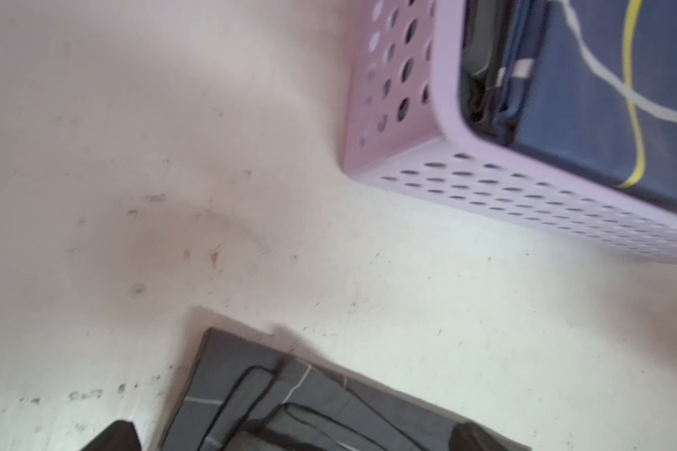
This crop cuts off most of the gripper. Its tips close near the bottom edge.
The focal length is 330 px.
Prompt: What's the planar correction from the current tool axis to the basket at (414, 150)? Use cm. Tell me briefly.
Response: Go 4.4 cm right and 6.6 cm up.

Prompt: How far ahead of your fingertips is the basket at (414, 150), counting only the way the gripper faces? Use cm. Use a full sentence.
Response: The axial distance from the jaws to the basket at (414, 150) is 5.8 cm.

